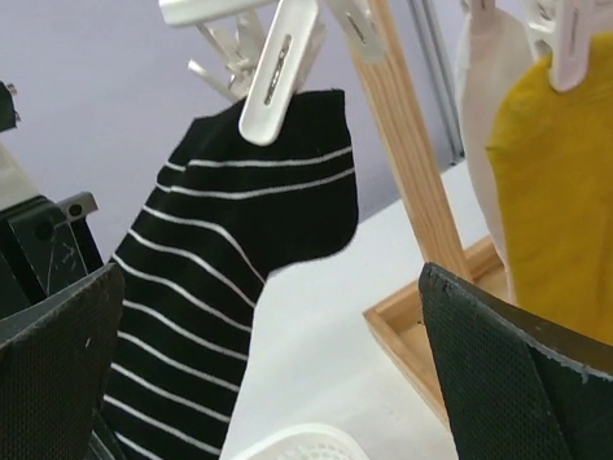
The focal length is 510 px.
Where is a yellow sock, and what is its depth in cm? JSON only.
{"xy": [565, 152], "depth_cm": 21.3}
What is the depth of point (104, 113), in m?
0.752
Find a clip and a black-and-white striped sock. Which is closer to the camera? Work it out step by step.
Clip: pixel (297, 30), depth: about 17.9 cm
Black-and-white striped sock: pixel (236, 210), depth: about 20.2 cm
Compare the depths: 17.9 < 20.2
Closer: clip
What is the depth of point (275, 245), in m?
0.212
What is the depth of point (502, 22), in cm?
22.3
